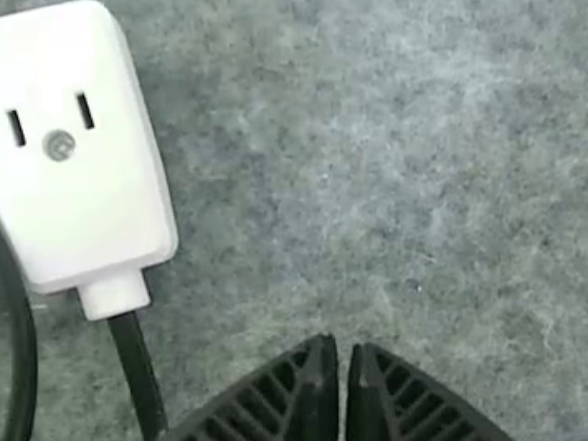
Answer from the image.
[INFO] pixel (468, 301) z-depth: 0.158m
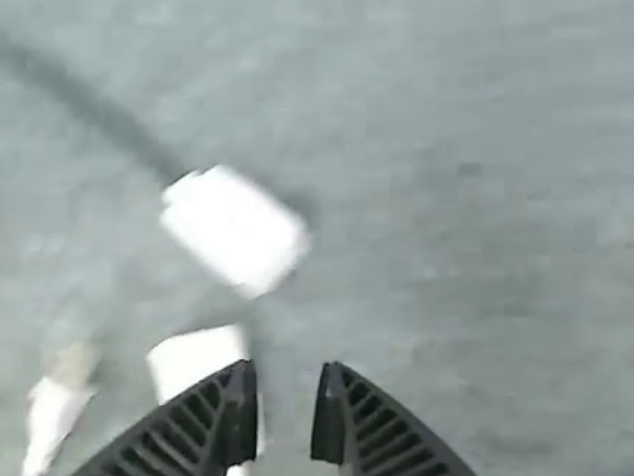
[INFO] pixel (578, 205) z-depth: 0.280m
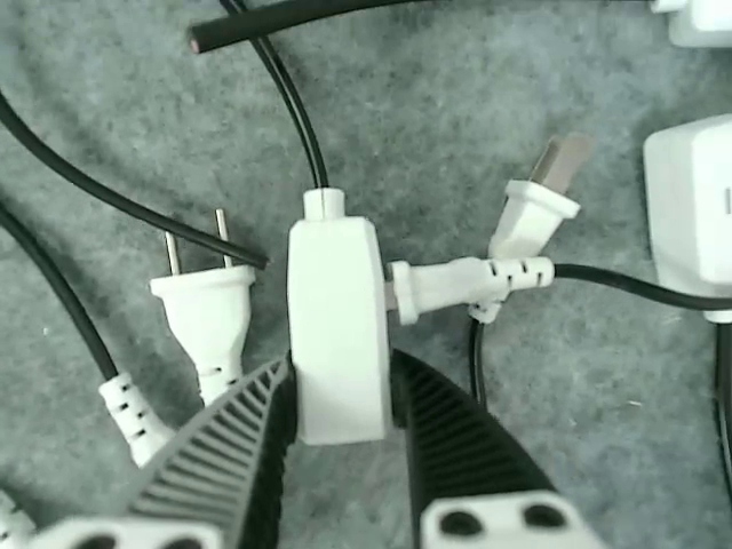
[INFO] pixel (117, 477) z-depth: 0.146m
